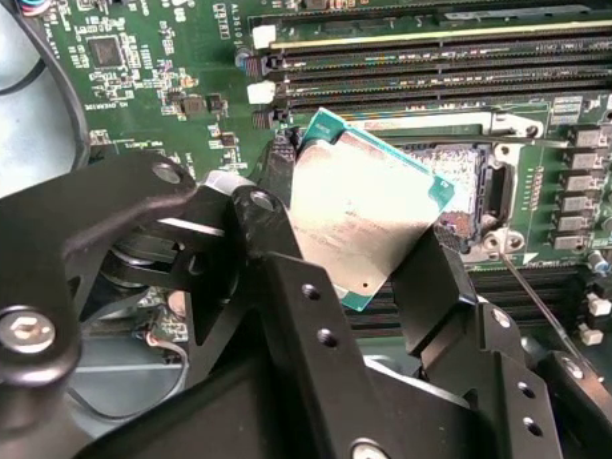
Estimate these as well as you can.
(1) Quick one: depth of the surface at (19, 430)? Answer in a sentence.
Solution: Measured from the camera, the surface at (19, 430) is 6.1 cm away.
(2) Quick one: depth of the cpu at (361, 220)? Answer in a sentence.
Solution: Measured from the camera, the cpu at (361, 220) is 14.5 cm away.
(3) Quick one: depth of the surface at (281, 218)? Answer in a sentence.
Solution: Measured from the camera, the surface at (281, 218) is 11.5 cm away.
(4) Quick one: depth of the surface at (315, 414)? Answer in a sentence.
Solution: Measured from the camera, the surface at (315, 414) is 6.6 cm away.
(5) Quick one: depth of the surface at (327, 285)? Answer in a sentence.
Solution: Measured from the camera, the surface at (327, 285) is 9.3 cm away.
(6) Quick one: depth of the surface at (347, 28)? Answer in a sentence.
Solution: Measured from the camera, the surface at (347, 28) is 19.3 cm away.
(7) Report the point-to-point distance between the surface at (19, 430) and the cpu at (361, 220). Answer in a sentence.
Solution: Taking depth into account, the surface at (19, 430) and the cpu at (361, 220) are 10.0 cm apart.
